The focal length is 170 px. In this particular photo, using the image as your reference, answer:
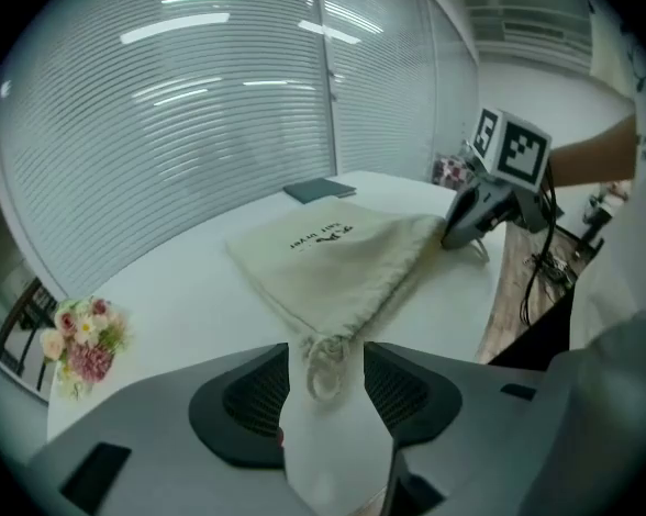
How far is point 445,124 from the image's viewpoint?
1045 mm

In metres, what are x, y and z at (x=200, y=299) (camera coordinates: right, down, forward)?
(-0.167, 0.055, 0.192)

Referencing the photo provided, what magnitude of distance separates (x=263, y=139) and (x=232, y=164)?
122 mm

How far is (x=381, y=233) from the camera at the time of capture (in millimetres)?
231

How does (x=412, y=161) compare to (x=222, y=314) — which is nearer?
(x=222, y=314)

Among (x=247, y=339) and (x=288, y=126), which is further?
(x=288, y=126)

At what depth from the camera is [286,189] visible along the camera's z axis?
514 mm

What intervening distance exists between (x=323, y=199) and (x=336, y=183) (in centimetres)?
15.4

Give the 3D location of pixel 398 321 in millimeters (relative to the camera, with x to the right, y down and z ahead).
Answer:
(71, 60, 141)

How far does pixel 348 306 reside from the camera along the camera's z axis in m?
0.156

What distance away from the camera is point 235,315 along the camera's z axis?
168mm

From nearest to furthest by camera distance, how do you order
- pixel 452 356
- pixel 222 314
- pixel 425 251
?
pixel 452 356 < pixel 222 314 < pixel 425 251

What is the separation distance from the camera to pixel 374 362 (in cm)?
7.9

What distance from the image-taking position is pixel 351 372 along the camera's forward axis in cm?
11.2

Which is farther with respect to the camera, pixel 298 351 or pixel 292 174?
pixel 292 174

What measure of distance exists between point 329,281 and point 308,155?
545 millimetres

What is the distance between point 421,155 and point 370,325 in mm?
1377

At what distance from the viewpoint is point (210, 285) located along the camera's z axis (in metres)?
0.211

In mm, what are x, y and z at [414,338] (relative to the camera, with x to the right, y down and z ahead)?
(80, 71, 125)

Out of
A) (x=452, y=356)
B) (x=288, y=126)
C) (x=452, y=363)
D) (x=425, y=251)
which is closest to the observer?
(x=452, y=363)

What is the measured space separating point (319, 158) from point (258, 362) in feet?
2.207

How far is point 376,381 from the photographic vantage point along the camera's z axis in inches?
3.01

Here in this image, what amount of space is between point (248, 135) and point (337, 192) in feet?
1.057
